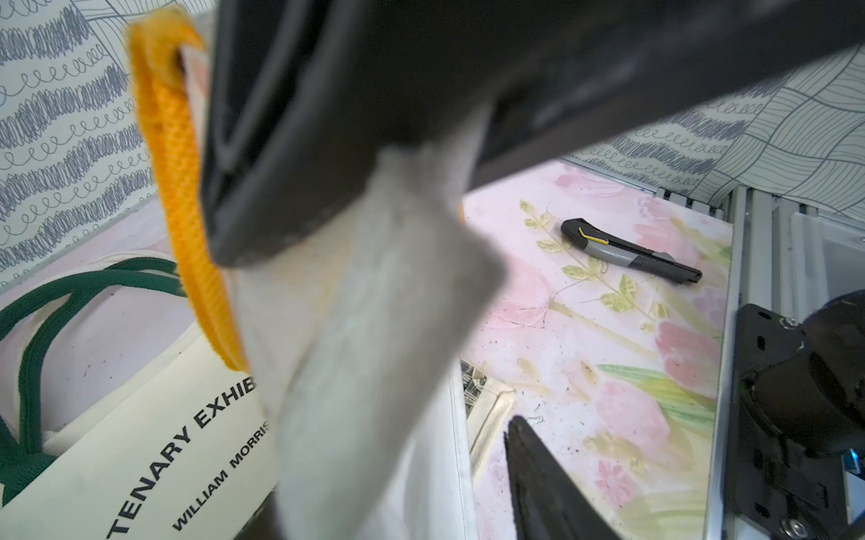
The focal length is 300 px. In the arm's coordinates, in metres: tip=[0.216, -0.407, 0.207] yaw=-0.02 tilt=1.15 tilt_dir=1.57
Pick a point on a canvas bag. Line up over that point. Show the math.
Canvas bag: at (157, 475)
Spot straight below the gripper: (434, 489)
Offset right in the image ≈ -0.214 m
Offset up in the image ≈ 0.007 m
Image right, in the arm's axes = (cos(yaw), sin(yaw)) = (cos(-0.02), sin(-0.02)) = (1.000, -0.020)
Image up, in the arm's axes = (-sin(yaw), cos(yaw)) = (0.020, 1.000)
Move = offset right × image right + offset up × image up = -0.214 × (1.000, -0.020) + 0.007 × (0.020, 1.000) = (-0.214, 0.011) m
Target = tip + move = (0.216, -0.407) + (-0.214, 0.011) = (0.002, -0.396) m
Length of the move = √((-0.214)² + 0.011²) = 0.214 m
Lined up before the move (within 0.02 m)? 0.214 ≥ 0.02, so no
